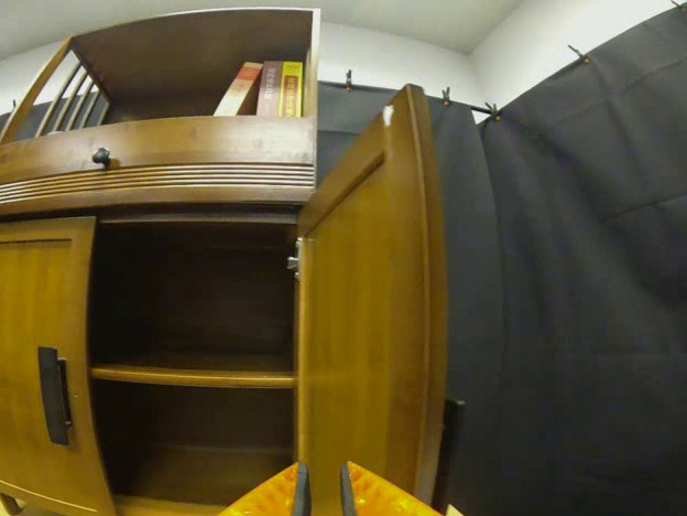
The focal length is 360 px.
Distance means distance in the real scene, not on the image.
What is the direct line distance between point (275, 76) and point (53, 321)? approx. 26.4 in
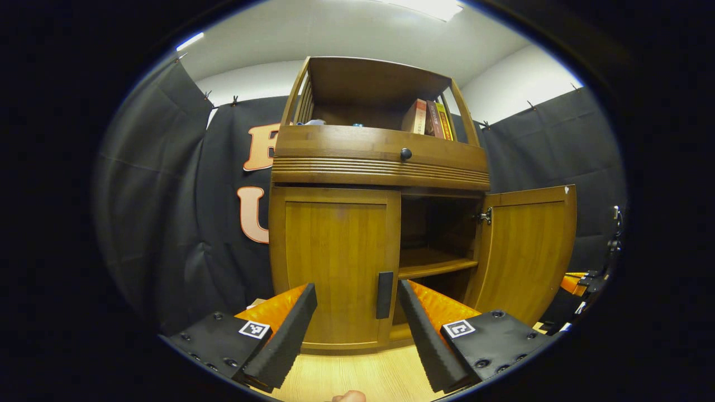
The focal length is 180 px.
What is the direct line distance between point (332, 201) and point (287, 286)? approx. 9.0 in
